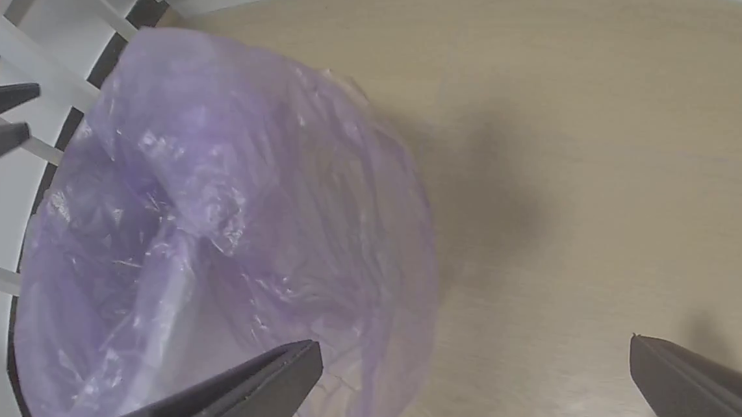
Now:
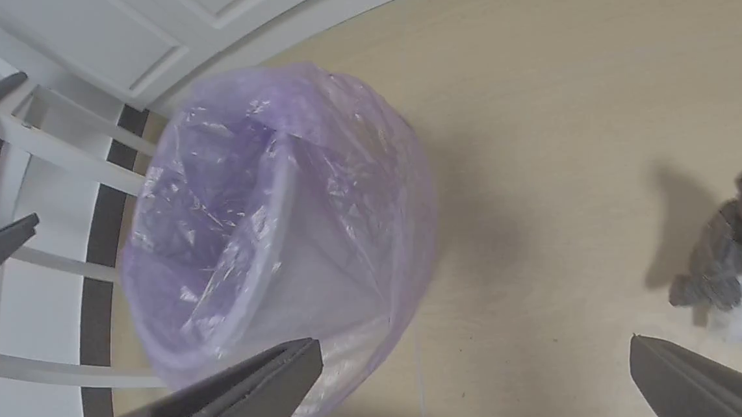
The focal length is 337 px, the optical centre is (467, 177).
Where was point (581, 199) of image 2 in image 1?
[598, 326]
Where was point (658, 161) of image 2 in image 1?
[699, 313]
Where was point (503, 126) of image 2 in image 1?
[541, 195]
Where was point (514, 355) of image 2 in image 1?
out of view
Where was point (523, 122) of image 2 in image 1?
[566, 200]
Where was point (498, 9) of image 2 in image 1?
[582, 40]
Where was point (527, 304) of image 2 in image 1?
out of view
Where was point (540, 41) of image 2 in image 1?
[620, 103]
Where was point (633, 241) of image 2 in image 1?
[636, 396]
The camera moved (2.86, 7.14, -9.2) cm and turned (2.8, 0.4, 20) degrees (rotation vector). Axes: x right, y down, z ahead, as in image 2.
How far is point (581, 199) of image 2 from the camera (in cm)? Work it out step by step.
In image 1: (598, 326)
Lens distortion: too large to triangulate
Depth ≈ 35.6 cm
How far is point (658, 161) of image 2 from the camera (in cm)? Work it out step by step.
In image 1: (699, 313)
Lens distortion: too large to triangulate
Depth ≈ 34.1 cm
